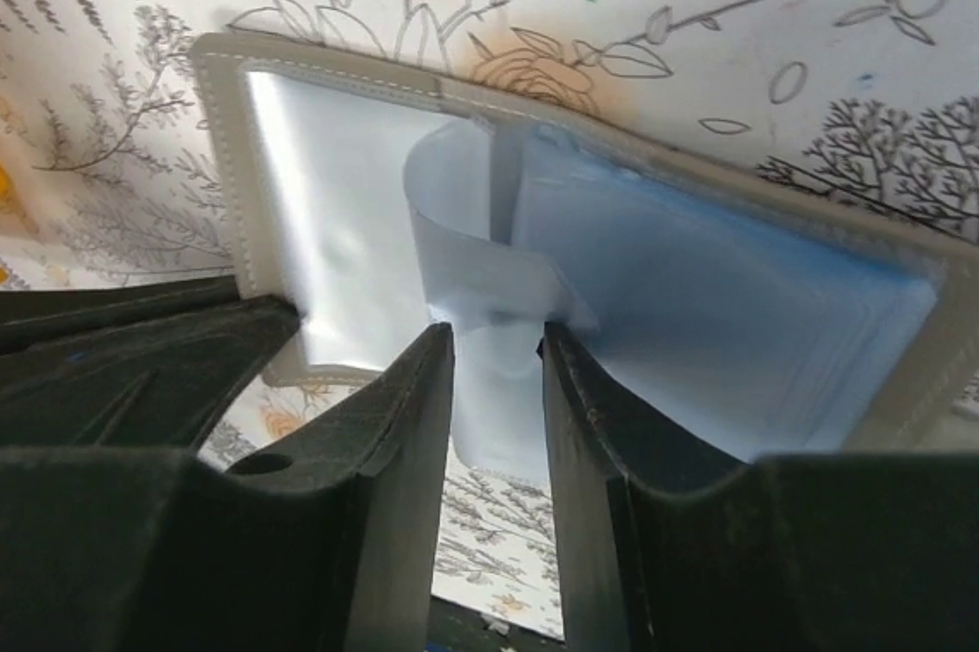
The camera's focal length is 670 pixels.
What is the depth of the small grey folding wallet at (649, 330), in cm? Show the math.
Real span ≈ 15.8 cm
Edges: (225, 190), (932, 424)
Span in pixels = sqrt((932 - 225)^2 + (424 - 190)^2) = 745 px
Distance = focal length * real span / span in pixels = 670 * 15.8 / 745 = 14.2 cm
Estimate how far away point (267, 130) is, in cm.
14.9
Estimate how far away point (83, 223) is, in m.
0.242
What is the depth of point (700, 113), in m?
0.111
